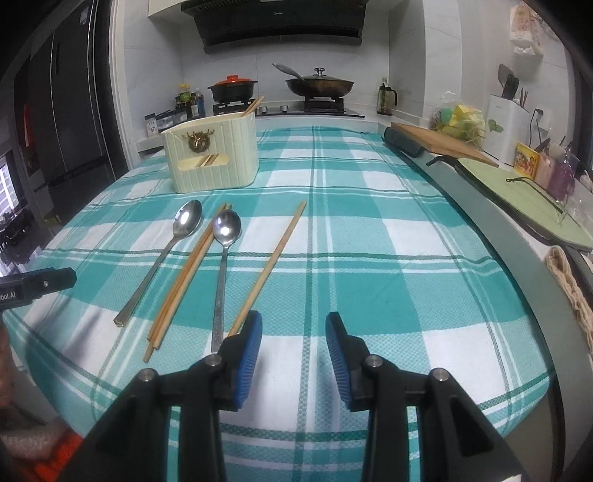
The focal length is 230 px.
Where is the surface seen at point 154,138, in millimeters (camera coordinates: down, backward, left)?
(-504, -750, 592)

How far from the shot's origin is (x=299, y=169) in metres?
0.435

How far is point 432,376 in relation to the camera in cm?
6.5

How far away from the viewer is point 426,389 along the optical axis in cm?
6.4

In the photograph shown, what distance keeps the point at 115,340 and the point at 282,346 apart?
0.524 feet

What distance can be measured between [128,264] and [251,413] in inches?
9.34

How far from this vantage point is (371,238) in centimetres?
25.9

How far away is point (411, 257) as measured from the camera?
231 mm

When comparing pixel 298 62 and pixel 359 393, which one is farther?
pixel 298 62

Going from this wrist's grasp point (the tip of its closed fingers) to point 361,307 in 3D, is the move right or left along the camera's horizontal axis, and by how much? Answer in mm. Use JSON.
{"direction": "right", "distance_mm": 58}

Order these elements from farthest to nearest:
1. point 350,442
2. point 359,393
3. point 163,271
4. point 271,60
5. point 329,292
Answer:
point 271,60 → point 163,271 → point 329,292 → point 350,442 → point 359,393

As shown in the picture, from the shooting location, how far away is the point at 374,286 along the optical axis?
205mm

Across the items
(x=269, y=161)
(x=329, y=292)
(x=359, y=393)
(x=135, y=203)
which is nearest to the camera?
(x=359, y=393)

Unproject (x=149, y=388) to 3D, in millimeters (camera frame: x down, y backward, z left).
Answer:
(46, -58, 50)

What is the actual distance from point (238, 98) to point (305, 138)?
1.748ft

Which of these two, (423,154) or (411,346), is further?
(423,154)

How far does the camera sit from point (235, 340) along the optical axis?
0.093 m

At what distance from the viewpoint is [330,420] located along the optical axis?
0.117 meters

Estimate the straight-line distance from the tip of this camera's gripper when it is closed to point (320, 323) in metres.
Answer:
0.055

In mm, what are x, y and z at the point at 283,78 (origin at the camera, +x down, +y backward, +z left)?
(-1035, -1025, 51)

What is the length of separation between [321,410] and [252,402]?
0.046m

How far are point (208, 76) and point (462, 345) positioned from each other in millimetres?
1592

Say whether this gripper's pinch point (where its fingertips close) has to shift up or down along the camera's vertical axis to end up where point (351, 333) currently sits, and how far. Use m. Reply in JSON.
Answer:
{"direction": "down", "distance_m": 0.024}

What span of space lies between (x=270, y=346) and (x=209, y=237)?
0.159 meters

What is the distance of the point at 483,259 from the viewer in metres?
0.220

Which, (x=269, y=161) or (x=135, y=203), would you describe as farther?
(x=269, y=161)

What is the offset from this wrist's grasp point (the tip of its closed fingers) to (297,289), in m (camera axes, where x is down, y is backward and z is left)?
(-0.007, -0.077, -0.003)
